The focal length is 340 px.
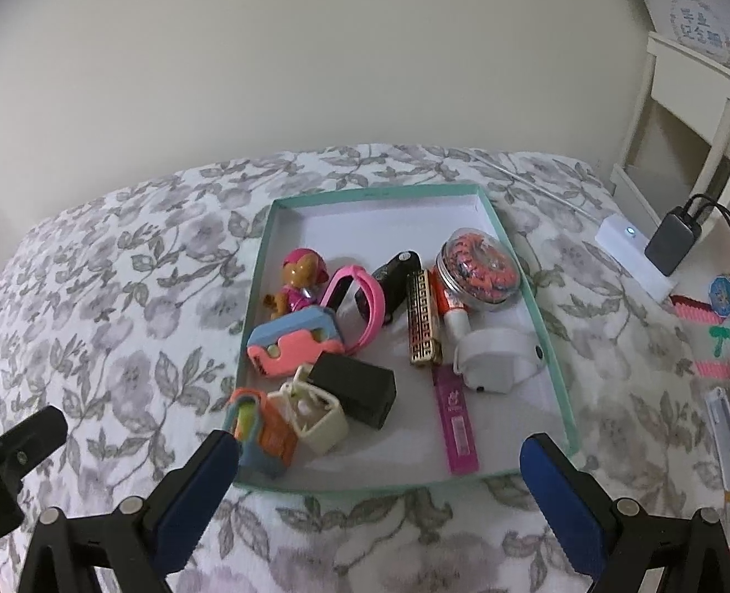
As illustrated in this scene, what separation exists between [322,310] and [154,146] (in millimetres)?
540

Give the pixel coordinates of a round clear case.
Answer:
[481,270]

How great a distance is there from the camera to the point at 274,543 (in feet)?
0.58

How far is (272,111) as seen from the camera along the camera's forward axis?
1.550 ft

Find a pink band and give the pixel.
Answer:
(365, 303)

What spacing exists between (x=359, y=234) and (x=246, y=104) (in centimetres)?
32.7

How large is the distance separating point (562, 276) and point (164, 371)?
1.307ft

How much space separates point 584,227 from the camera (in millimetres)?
352

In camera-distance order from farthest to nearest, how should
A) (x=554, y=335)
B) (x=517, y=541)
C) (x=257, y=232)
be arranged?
(x=257, y=232) → (x=554, y=335) → (x=517, y=541)

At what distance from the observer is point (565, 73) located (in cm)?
37.7

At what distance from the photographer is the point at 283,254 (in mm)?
343

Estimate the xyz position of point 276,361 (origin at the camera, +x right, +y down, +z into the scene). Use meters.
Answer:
(-0.065, 0.046, 0.240)

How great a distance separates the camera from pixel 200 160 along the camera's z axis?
532 mm

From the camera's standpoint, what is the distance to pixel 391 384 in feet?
0.69

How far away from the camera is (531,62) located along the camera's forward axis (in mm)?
378

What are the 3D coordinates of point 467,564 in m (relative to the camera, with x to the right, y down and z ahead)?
(0.065, 0.169, 0.160)

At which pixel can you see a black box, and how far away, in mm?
(356,389), 204 mm

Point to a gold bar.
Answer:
[422, 323]

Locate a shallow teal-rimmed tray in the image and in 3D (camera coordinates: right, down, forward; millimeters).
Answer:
(537, 327), at (136, 22, 244)

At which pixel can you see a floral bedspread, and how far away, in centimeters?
(110, 298), 34.2 centimeters

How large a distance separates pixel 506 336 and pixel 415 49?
1.400ft

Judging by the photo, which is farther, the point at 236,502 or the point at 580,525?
the point at 236,502

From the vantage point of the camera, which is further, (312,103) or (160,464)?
(312,103)
